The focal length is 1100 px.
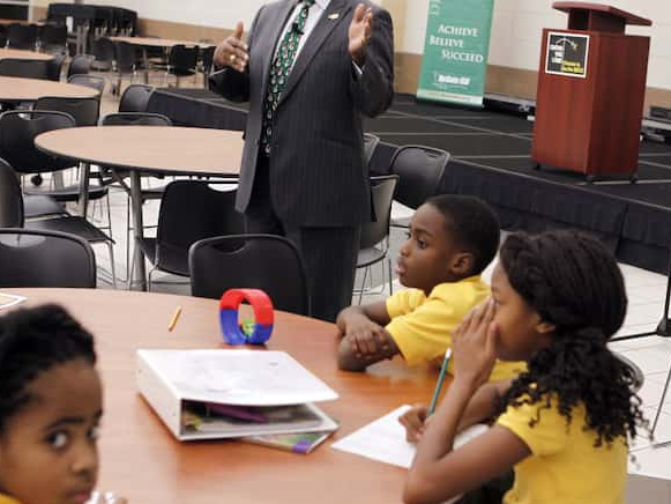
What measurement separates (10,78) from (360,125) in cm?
511

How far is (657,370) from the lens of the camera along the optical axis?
4903 millimetres

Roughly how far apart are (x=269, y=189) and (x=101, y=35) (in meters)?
14.8

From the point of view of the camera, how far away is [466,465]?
1.68m

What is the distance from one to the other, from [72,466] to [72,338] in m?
0.15

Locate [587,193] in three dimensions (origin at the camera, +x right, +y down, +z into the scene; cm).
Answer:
(170, -39, 738)

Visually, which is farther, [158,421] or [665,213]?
[665,213]

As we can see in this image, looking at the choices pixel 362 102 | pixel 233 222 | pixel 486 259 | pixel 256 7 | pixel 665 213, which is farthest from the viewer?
pixel 256 7

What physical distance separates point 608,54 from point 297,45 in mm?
4672

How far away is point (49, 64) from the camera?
366 inches

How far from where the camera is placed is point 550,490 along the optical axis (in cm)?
176

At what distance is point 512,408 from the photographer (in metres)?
1.74

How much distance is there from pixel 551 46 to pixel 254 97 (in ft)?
16.0

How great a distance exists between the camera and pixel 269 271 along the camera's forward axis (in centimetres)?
301

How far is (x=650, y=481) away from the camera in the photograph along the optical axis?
8.92 ft

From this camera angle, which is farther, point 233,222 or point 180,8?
point 180,8

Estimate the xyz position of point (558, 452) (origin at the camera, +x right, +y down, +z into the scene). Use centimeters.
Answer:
(35, 32, 173)

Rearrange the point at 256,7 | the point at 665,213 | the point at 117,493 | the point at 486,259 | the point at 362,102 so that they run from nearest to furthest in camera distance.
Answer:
the point at 117,493, the point at 486,259, the point at 362,102, the point at 665,213, the point at 256,7

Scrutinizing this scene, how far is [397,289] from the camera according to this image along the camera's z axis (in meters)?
6.06

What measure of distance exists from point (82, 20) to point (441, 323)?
16.7 meters

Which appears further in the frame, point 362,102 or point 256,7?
point 256,7

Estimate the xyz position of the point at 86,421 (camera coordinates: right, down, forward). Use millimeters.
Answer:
(-286, 194, 1288)

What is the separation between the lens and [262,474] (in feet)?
5.61
